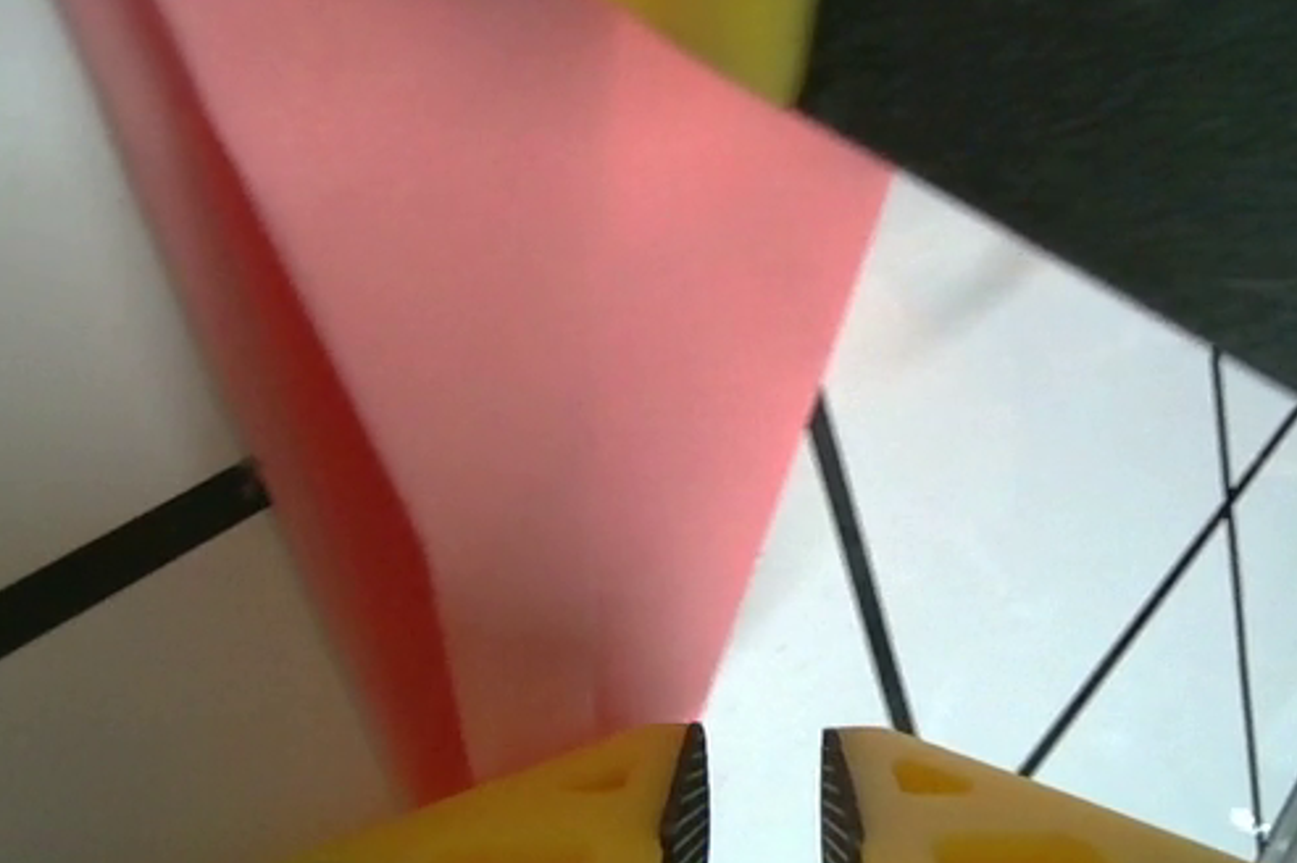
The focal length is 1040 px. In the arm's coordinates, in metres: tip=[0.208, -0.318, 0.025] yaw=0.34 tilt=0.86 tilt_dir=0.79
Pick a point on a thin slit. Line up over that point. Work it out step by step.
Thin slit: at (851, 543)
Where the gripper would land: (653, 719)
Gap right in the image ≈ 0.030 m
Gap up in the image ≈ 0.013 m
Image right, in the arm's axes = (cos(yaw), sin(yaw)) = (cos(0.34), sin(0.34)) = (0.943, 0.333)
Image up, in the arm's axes = (-sin(yaw), cos(yaw)) = (-0.333, 0.943)
Move = gap right × image right + gap up × image up = 0.030 × (0.943, 0.333) + 0.013 × (-0.333, 0.943) = (0.024, 0.022) m
Target = tip + move = (0.208, -0.318) + (0.024, 0.022) = (0.232, -0.296) m
Length of the move = √(0.024² + 0.022²) = 0.033 m
Already lined up (within 0.02 m)? 0.033 ≥ 0.02, so no
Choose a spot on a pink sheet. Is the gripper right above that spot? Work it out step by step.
Pink sheet: at (519, 274)
Where the gripper would land: (653, 719)
Gap right in the image ≈ -0.015 m
Gap up in the image ≈ 0.045 m
Image right, in the arm's axes = (cos(yaw), sin(yaw)) = (cos(0.34), sin(0.34)) = (0.943, 0.333)
Image up, in the arm's axes = (-sin(yaw), cos(yaw)) = (-0.333, 0.943)
Move = gap right × image right + gap up × image up = -0.015 × (0.943, 0.333) + 0.045 × (-0.333, 0.943) = (-0.029, 0.037) m
Target = tip + move = (0.208, -0.318) + (-0.029, 0.037) = (0.179, -0.281) m
Length of the move = √((-0.029)² + 0.037²) = 0.047 m
Lined up (within 0.02 m)? 0.047 ≥ 0.02, so no
